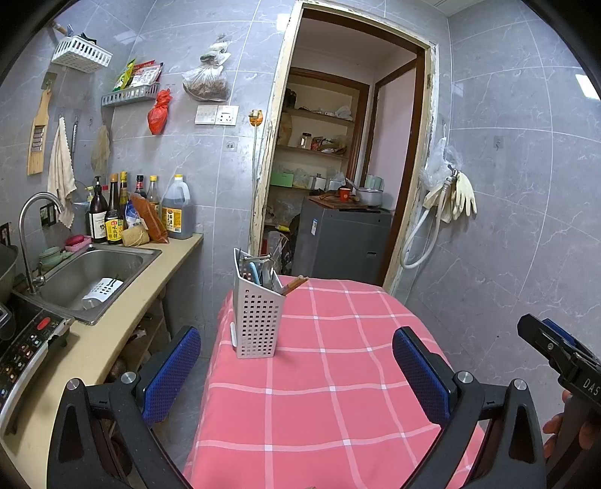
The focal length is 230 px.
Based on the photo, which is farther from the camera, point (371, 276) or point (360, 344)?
point (371, 276)

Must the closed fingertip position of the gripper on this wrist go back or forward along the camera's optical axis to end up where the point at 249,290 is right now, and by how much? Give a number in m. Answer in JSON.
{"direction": "forward", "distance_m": 0.197}

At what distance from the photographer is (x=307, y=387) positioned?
340 mm

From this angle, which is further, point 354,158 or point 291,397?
point 354,158

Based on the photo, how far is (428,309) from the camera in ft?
3.240

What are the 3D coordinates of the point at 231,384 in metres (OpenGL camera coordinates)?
(-0.102, -0.193, -0.320)

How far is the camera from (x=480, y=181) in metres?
0.677

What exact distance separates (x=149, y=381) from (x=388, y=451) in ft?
1.066

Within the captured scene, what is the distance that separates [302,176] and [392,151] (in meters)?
0.917

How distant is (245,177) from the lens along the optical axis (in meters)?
0.867

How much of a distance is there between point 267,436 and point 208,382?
0.137 m

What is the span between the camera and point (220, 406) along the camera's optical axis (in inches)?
10.78

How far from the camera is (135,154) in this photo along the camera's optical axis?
0.746m

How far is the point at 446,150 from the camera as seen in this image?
32.66 inches

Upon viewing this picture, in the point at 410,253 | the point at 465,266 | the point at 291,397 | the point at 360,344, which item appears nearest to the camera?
the point at 291,397

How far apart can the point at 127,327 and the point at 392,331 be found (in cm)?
58.2

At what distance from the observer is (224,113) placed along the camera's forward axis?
29.15 inches

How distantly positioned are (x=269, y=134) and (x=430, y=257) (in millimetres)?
928

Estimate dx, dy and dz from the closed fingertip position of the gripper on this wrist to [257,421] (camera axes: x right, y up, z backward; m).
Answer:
(-0.054, -0.184, -0.132)

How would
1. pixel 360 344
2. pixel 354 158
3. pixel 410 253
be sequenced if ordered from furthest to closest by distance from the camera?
pixel 354 158, pixel 410 253, pixel 360 344

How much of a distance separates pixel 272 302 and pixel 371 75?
244.4cm

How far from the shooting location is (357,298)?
613 millimetres

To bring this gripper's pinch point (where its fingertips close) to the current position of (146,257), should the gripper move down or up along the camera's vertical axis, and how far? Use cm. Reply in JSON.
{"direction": "up", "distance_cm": 5.1}

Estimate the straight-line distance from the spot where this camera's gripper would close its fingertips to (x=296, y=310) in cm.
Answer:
42.6

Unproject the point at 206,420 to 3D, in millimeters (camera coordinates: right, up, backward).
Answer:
(-124, -218, -248)

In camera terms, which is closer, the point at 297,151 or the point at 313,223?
the point at 313,223

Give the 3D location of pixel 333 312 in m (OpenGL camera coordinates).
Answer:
(0.091, -0.124, -0.555)
